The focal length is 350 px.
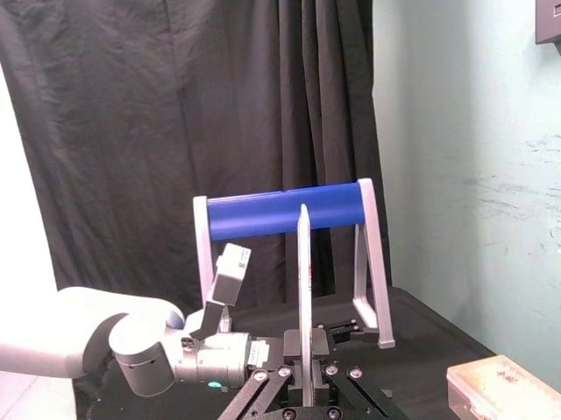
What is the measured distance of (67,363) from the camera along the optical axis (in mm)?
372

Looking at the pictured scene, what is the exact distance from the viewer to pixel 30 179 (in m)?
1.259

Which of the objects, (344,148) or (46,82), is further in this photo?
(46,82)

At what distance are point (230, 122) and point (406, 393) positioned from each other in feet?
3.297

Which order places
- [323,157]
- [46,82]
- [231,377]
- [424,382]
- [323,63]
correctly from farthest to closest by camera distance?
[46,82], [323,157], [323,63], [424,382], [231,377]

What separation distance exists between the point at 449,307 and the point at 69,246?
4.498 feet

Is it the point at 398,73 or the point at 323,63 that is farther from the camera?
the point at 398,73

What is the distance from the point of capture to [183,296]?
4.332ft

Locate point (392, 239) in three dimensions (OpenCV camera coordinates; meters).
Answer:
(0.432, 0.095, 1.377)

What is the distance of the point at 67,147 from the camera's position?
1.255 m

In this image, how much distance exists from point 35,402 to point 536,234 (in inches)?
73.28

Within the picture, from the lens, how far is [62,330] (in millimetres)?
378

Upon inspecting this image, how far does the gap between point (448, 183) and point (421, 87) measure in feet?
1.004

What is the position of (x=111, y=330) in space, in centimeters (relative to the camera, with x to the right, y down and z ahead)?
(-18.8, 12.6, 37.4)

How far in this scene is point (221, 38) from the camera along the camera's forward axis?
3.840ft

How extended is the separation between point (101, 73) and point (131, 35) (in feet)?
0.555

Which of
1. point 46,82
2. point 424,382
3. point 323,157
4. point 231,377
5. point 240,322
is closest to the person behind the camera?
point 231,377

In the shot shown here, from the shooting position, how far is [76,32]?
47.21 inches

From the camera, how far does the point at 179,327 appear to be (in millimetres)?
411

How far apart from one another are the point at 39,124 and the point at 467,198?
1450 mm

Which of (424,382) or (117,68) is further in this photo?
(117,68)

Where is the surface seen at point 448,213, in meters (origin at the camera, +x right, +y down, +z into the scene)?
(0.484, -0.005, 1.012)

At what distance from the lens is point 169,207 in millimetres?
1271
